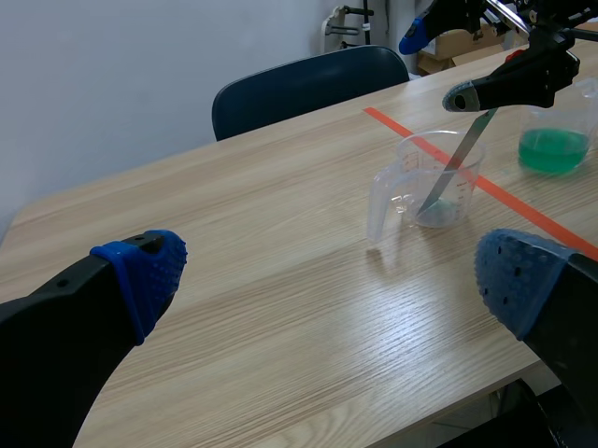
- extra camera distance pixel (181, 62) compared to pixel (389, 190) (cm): 65.1
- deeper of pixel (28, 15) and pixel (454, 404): pixel (28, 15)
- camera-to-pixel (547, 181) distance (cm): 45.3
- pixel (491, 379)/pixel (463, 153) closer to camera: pixel (491, 379)
